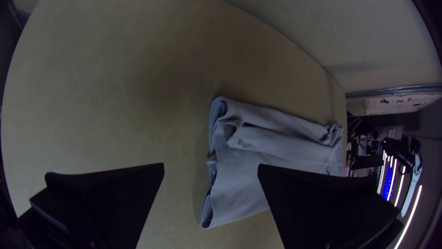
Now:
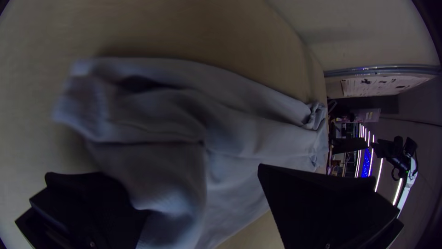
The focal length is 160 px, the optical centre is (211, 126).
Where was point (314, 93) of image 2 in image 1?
[333, 116]
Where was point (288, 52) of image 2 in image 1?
[313, 85]
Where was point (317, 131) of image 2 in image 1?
[332, 147]
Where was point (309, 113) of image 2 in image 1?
[326, 133]
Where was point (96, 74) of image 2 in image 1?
[219, 113]
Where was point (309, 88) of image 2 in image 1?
[329, 112]
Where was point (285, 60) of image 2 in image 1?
[309, 93]
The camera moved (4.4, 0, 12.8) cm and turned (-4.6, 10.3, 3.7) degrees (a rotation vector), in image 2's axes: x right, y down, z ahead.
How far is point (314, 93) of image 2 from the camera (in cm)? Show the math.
In image 1: (333, 116)
Lens distortion: too large to triangulate
Estimated depth: about 48.1 cm
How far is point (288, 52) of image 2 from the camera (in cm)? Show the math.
In image 1: (313, 85)
Lens distortion: too large to triangulate
Estimated depth: about 33.3 cm
